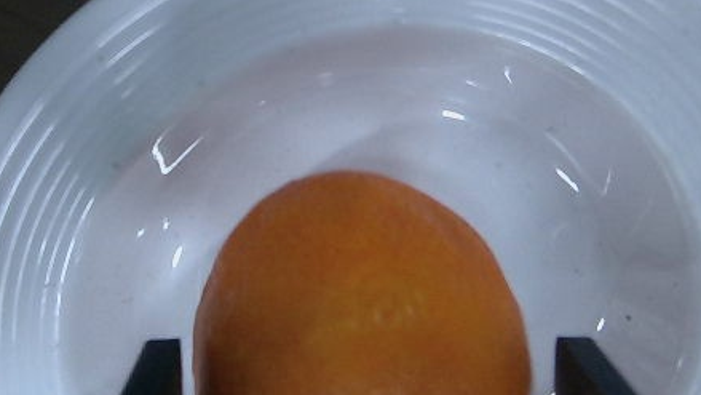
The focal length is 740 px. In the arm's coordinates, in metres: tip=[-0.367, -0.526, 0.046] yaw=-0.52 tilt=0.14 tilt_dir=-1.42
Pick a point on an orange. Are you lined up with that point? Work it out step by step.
Orange: pixel (361, 344)
Going straight down, the gripper lands at: (331, 258)
Error right in the image ≈ -0.004 m
Error up in the image ≈ 0.023 m, after correcting for the viewing angle (in raw pixels, the point is below the landing spot)
Image right, in the arm's axes = (cos(yaw), sin(yaw)) = (cos(-0.52), sin(-0.52)) = (0.868, -0.497)
Image up, in the arm's axes = (-sin(yaw), cos(yaw)) = (0.497, 0.868)
Move = error right × image right + error up × image up = -0.004 × (0.868, -0.497) + 0.023 × (0.497, 0.868) = (0.008, 0.022) m
Target = tip + move = (-0.367, -0.526) + (0.008, 0.022) = (-0.359, -0.504) m
Length of the move = √(0.008² + 0.022²) = 0.023 m
Lined up (within 0.02 m)? 0.023 ≥ 0.02, so no
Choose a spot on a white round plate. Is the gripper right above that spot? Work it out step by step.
White round plate: pixel (476, 48)
Going straight down, the gripper lands at: (331, 258)
Error right in the image ≈ 0.032 m
Error up in the image ≈ 0.065 m
Image right, in the arm's axes = (cos(yaw), sin(yaw)) = (cos(-0.52), sin(-0.52)) = (0.868, -0.497)
Image up, in the arm's axes = (-sin(yaw), cos(yaw)) = (0.497, 0.868)
Move = error right × image right + error up × image up = 0.032 × (0.868, -0.497) + 0.065 × (0.497, 0.868) = (0.060, 0.041) m
Target = tip + move = (-0.367, -0.526) + (0.060, 0.041) = (-0.307, -0.485) m
Length of the move = √(0.060² + 0.041²) = 0.073 m
Lined up (within 0.02 m)? 0.073 ≥ 0.02, so no
